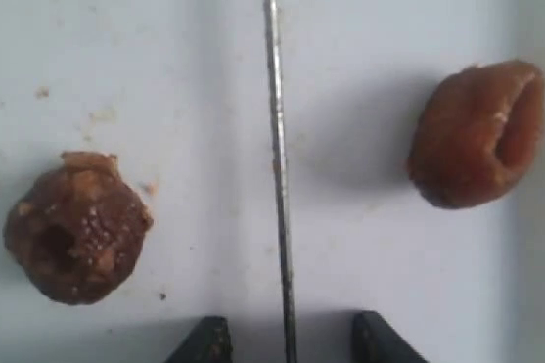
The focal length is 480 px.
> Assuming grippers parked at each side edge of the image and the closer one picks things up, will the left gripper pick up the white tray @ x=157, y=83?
Yes.
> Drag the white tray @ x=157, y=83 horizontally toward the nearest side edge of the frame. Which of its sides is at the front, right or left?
Left.
